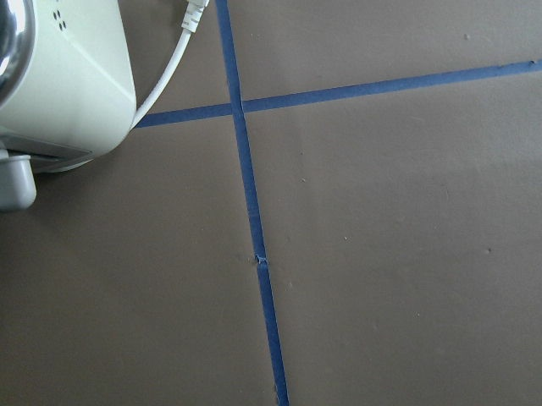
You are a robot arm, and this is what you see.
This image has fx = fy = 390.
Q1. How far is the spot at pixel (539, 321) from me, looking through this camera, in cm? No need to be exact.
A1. 36 cm

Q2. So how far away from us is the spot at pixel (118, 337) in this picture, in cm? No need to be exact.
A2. 34 cm

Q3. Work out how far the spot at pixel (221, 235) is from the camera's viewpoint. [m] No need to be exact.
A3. 0.34 m

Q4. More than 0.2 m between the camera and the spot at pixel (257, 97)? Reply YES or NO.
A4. YES

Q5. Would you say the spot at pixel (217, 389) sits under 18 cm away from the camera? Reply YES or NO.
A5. NO

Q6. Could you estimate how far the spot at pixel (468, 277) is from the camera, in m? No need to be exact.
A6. 0.36 m

